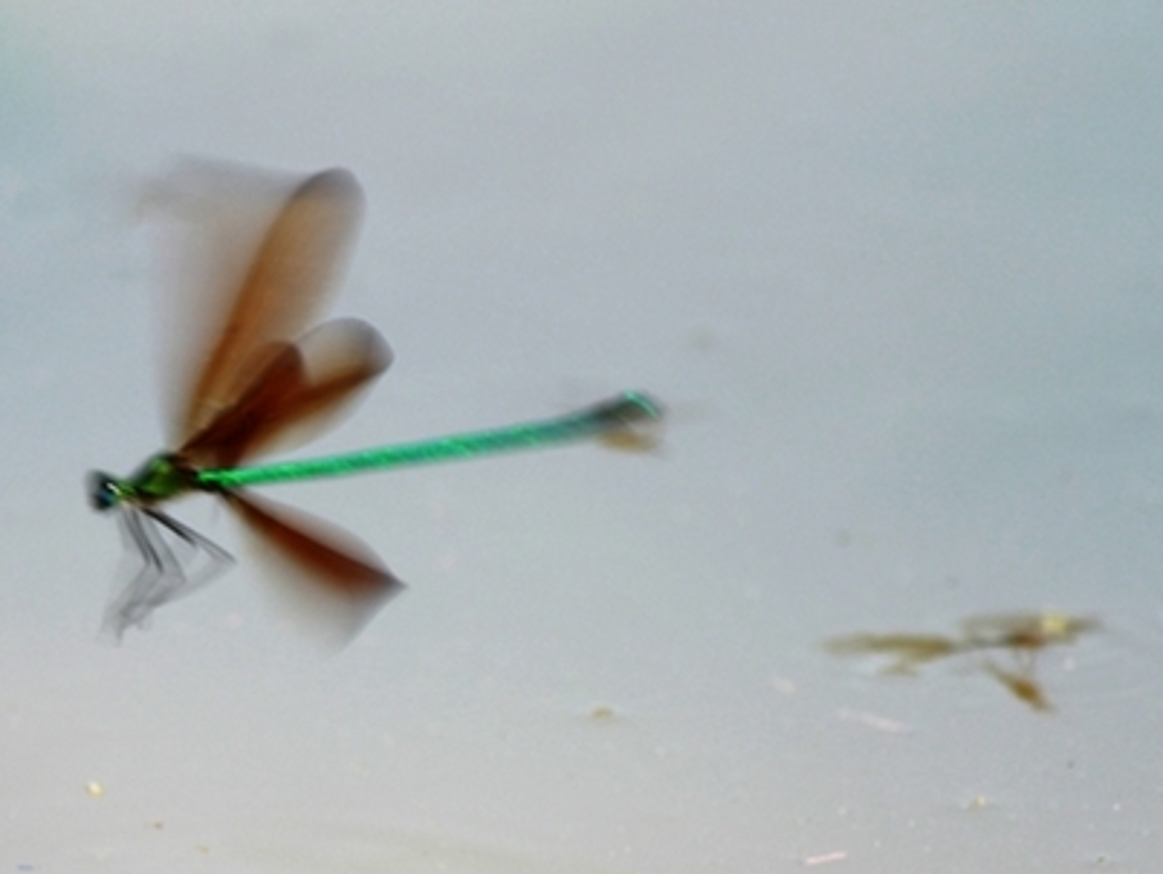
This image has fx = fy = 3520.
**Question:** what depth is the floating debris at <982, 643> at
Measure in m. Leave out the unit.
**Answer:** 0.348

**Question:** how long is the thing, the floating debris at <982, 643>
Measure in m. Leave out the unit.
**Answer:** 0.027

